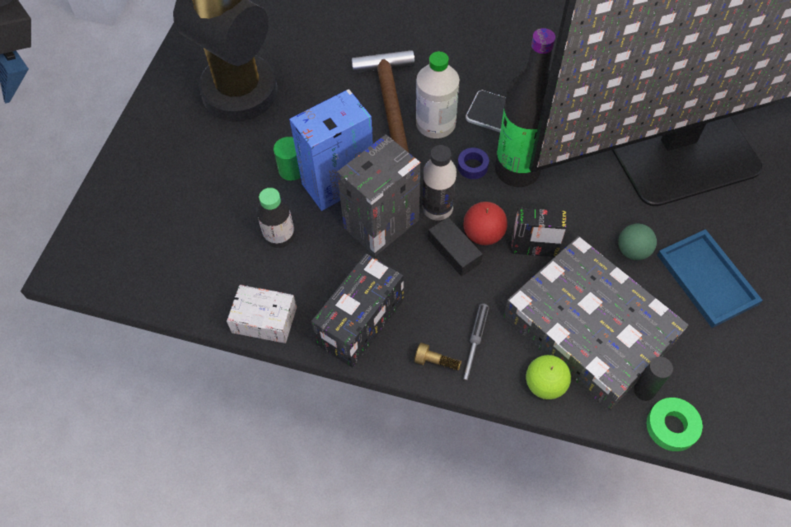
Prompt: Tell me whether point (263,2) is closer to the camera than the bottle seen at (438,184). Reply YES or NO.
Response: NO

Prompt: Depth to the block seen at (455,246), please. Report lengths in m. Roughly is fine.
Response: 1.3 m from the camera.

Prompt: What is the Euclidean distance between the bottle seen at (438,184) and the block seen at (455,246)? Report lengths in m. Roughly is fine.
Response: I'd say 0.1 m.

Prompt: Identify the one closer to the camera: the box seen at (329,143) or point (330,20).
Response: Closer: the box seen at (329,143)

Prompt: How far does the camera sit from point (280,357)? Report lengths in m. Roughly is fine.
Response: I'd estimate 1.2 m.

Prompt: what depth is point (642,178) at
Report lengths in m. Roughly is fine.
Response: It's 1.3 m away.

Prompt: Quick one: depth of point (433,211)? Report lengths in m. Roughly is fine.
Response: Roughly 1.3 m.

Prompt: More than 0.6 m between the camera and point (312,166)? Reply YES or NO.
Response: YES

